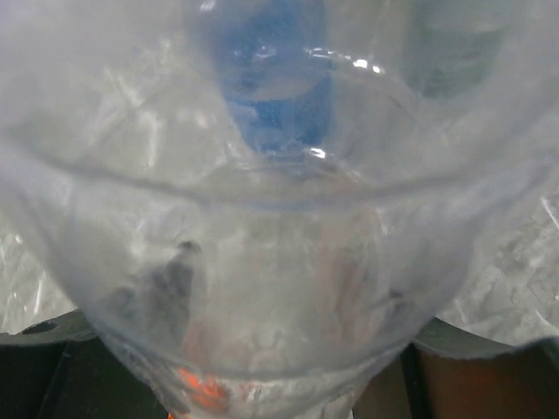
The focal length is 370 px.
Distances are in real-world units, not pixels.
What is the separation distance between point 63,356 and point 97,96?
32.5 cm

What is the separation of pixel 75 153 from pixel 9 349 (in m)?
0.30

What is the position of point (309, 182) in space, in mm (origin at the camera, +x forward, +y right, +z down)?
(284, 23, -20)

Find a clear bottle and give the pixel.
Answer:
[263, 223]

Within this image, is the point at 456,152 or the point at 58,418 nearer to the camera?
the point at 58,418

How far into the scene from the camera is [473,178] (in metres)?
0.27

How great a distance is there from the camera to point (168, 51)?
0.34 m

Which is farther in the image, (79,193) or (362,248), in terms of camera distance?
(79,193)

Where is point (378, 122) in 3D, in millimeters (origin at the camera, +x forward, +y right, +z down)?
(303, 81, -71)

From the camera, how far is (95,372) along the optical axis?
0.255ft

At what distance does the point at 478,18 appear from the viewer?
1.016 ft

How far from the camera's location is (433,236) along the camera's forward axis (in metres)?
0.26

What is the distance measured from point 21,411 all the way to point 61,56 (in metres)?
0.38

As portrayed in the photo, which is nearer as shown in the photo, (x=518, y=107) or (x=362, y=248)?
(x=362, y=248)

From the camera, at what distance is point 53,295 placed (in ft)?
0.93

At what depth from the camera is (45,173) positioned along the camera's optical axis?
31.4 centimetres

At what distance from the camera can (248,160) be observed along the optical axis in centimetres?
29.8

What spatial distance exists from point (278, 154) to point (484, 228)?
0.526 ft
